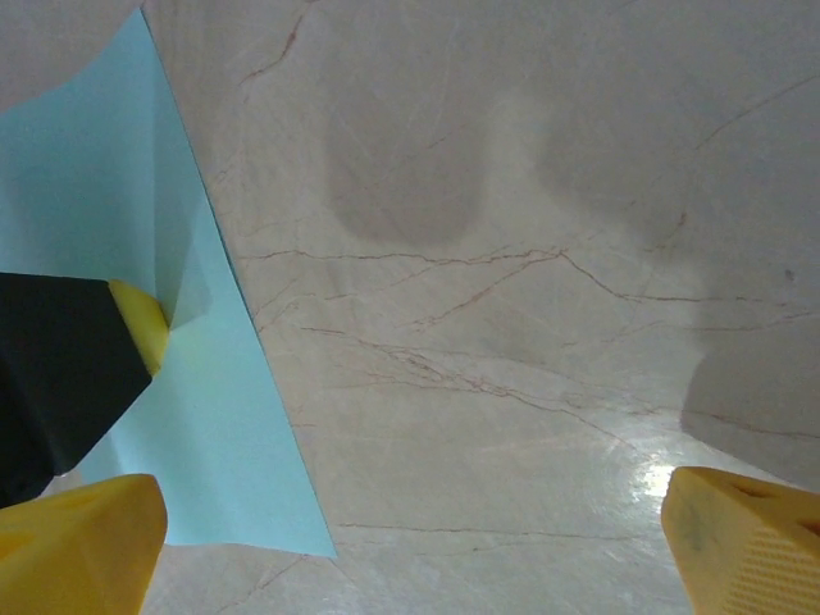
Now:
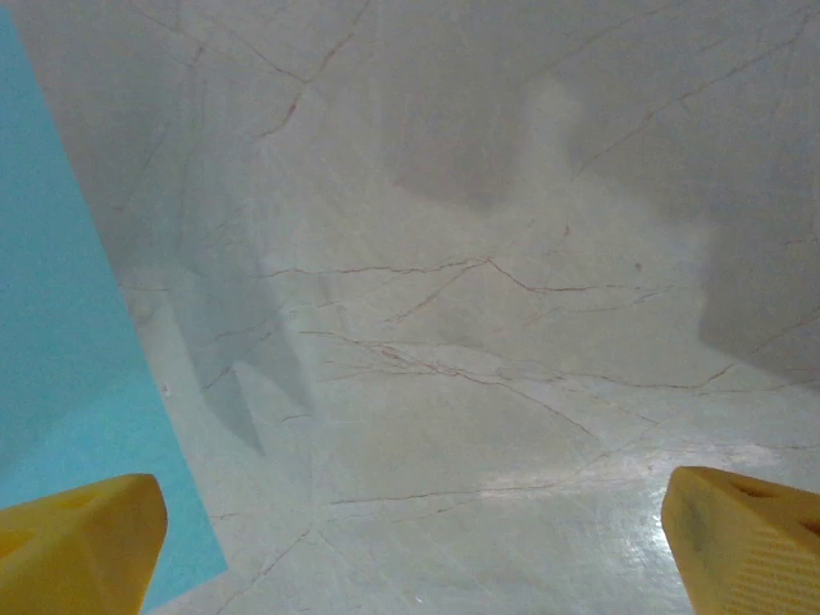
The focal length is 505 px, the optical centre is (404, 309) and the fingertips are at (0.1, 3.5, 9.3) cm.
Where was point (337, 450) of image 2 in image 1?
[348, 468]
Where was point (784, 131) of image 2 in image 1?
out of view
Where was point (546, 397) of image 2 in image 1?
[628, 433]
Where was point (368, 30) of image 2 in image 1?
out of view
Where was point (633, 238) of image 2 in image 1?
[787, 235]
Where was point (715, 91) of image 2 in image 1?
out of view
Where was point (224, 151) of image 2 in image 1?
[204, 95]
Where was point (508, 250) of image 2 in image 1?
[591, 242]
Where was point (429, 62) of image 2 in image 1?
out of view
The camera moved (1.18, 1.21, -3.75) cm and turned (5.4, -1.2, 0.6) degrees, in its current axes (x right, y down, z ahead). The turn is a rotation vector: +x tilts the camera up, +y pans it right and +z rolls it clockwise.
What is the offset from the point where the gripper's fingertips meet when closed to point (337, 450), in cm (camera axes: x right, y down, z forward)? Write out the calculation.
In image 1: (348, 468)
Lens distortion: small
Without the rotation = (348, 468) rotated by (-5.4, 1.2, -0.6) degrees = (359, 522)
Shift in y = 522 - 450 = 72 px
Pixels from centre = 522 - 309 = 213 px
Depth = (focal length * move down - pixels from centre * move ahead) / shift = (505 * 1.21 - 213 * (-3.75)) / 72 = (611.05 - (-798.75)) / 72 = 1409.8 / 72 = 19.6 cm
Right of the camera = (x - centre x) * depth / focal length = (337 - 404) * 19.6 / 505 = -2.6 cm
Down from the camera = (y - centre y) * depth / focal length = (450 - 309) * 19.6 / 505 = 5.5 cm
From the fingertips = (right, down, depth) - fingertips = (-2.6, 5.5, 19.6) - (0.1, 3.5, 9.3) = (-2.7, 2.0, 10.3) cm
Between the fingers? no
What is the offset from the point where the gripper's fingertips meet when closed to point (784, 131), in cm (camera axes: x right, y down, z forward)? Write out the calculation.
In image 1: out of view, so can't triangulate
Estimated depth ≈ 10.5 cm
Right of the camera = (x - centre x) * depth / focal length = (784 - 404) * 10.5 / 505 = 7.9 cm
Down from the camera = (y - centre y) * depth / focal length = (131 - 309) * 10.5 / 505 = -3.7 cm
From the fingertips = (right, down, depth) - fingertips = (7.9, -3.7, 10.5) - (0.1, 3.5, 9.3) = (7.8, -7.2, 1.2) cm
Between the fingers? no
